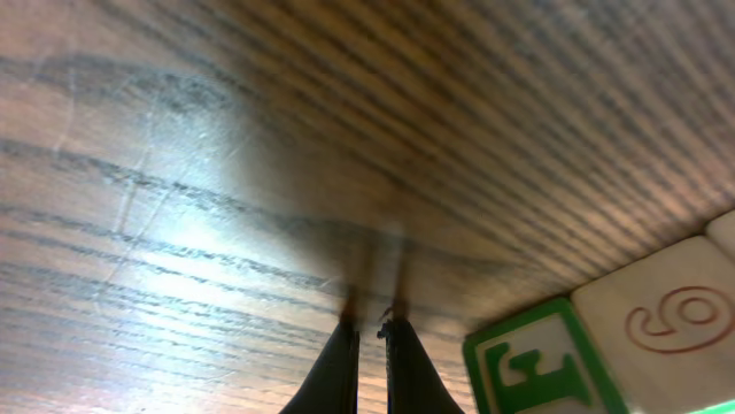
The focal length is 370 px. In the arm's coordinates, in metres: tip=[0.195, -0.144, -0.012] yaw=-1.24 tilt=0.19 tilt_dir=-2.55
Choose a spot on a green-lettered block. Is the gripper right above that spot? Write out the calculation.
Green-lettered block: pixel (532, 360)
Going straight down, the gripper lands at: (364, 334)
Offset right in the image ≈ 0.037 m
Offset up in the image ≈ 0.007 m (as if seen from straight overhead; perspective puts the point's pixel below the landing spot)
Image right, in the arm's axes = (cos(yaw), sin(yaw)) = (cos(-1.24), sin(-1.24)) = (0.325, -0.946)
Image up, in the arm's axes = (-sin(yaw), cos(yaw)) = (0.946, 0.325)
Move = offset right × image right + offset up × image up = 0.037 × (0.325, -0.946) + 0.007 × (0.946, 0.325) = (0.019, -0.033) m
New position = tip + move = (0.195, -0.144) + (0.019, -0.033) = (0.214, -0.177) m
Distance to move = √(0.019² + (-0.033)²) = 0.038 m
Lined up (within 0.02 m)? 0.038 ≥ 0.02, so no
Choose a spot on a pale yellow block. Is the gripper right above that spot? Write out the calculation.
Pale yellow block: pixel (657, 308)
Going straight down, the gripper lands at: (364, 334)
Offset right in the image ≈ 0.058 m
Offset up in the image ≈ 0.024 m
Image right, in the arm's axes = (cos(yaw), sin(yaw)) = (cos(-1.24), sin(-1.24)) = (0.325, -0.946)
Image up, in the arm's axes = (-sin(yaw), cos(yaw)) = (0.946, 0.325)
Move = offset right × image right + offset up × image up = 0.058 × (0.325, -0.946) + 0.024 × (0.946, 0.325) = (0.042, -0.047) m
New position = tip + move = (0.195, -0.144) + (0.042, -0.047) = (0.237, -0.191) m
Distance to move = √(0.042² + (-0.047)²) = 0.063 m
Lined up (within 0.02 m)? 0.063 ≥ 0.02, so no
